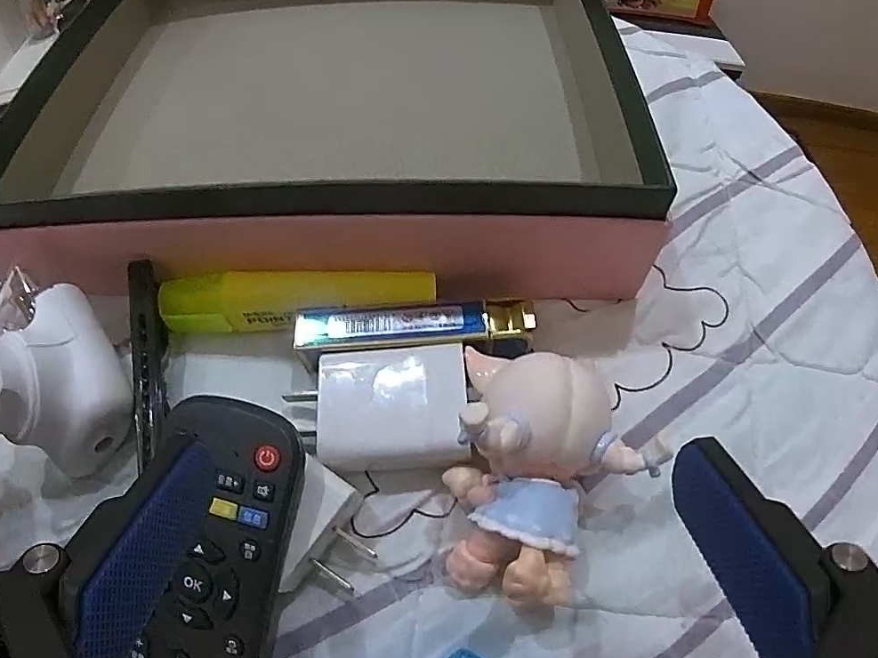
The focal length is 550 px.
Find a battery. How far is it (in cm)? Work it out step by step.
Pixel: (398, 325)
Edges: (293, 342), (529, 308)
Span in pixels = √((529 - 293)² + (342 - 308)²) = 238 px
Actual span ≈ 8.0 cm
Distance = focal length × actual span / span in pixels = 550 × 8.0 / 238 = 18.5 cm
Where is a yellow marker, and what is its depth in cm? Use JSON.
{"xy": [291, 292], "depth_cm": 18.4}
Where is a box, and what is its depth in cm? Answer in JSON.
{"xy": [309, 248], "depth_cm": 17.8}
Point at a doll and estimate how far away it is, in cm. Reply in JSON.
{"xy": [531, 470], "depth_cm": 14.8}
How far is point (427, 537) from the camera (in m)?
0.158
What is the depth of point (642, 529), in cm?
15.6
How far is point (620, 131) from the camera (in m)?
0.201
